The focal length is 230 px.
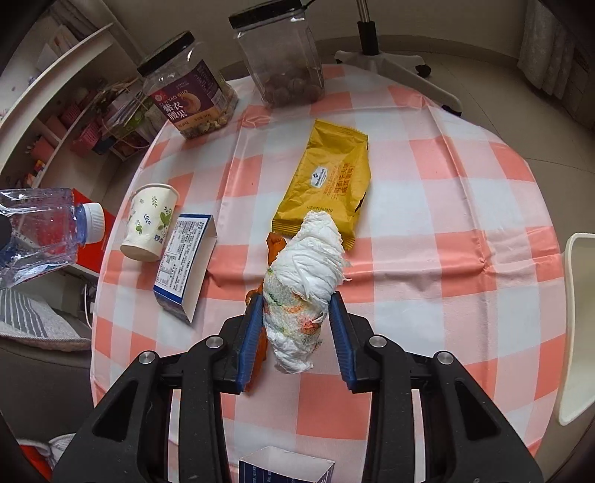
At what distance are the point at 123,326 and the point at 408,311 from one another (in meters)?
0.333

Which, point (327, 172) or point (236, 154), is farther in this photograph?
point (236, 154)

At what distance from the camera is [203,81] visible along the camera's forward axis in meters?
0.241

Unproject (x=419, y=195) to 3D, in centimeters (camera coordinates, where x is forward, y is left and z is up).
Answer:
(18.7, -11.2, 4.4)

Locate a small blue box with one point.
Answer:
(286,466)

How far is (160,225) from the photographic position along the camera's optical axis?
0.229 meters

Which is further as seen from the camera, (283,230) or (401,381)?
(283,230)

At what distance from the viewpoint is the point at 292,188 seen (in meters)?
0.210

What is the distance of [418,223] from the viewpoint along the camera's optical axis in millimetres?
178

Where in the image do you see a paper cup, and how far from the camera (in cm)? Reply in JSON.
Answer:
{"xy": [149, 222], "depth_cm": 21.9}

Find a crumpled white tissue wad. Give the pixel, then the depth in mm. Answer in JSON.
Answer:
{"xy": [302, 282], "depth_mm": 111}

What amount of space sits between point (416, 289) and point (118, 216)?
1.506 ft

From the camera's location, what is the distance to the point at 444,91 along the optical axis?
0.442 meters

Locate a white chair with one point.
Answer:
(576, 326)

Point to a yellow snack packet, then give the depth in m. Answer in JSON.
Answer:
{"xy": [327, 181], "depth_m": 0.211}

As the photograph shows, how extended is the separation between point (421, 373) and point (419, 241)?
13.2cm

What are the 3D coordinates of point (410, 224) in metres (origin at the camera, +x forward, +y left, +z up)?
(0.180, -0.097, 0.016)

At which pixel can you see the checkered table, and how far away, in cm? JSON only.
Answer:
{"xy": [446, 208], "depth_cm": 17.4}

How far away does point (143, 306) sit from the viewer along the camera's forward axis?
228 mm

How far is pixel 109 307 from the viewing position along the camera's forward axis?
248 mm

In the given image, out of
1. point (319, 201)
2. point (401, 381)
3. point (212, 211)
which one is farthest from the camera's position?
point (212, 211)

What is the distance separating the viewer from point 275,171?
243 mm

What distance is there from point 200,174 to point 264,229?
0.144 metres
